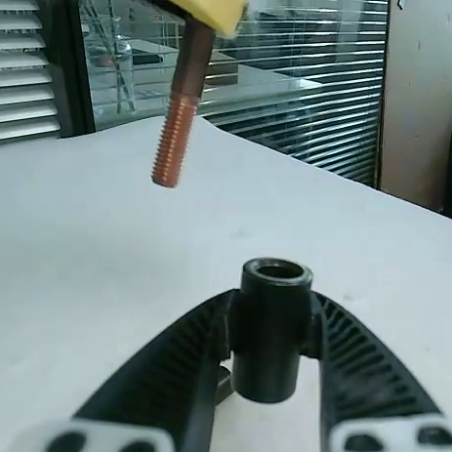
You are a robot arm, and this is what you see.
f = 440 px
The span of the black sleeve from edge to edge is 22 mm.
The longest visible dimension of the black sleeve is 42 mm.
